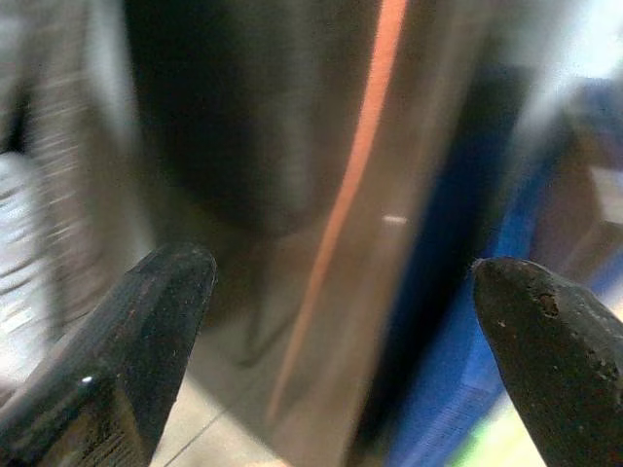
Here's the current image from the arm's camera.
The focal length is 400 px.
Question: Check: the point at [177, 451] nearer than 40cm to camera? Answer yes or no.
Answer: no

Question: Check: the point at [23, 86] nearer than 47cm to camera? Answer yes or no.
Answer: yes

Question: Check: the point at [608, 333] nearer than 4.4cm to camera? Answer yes or no.
Answer: no

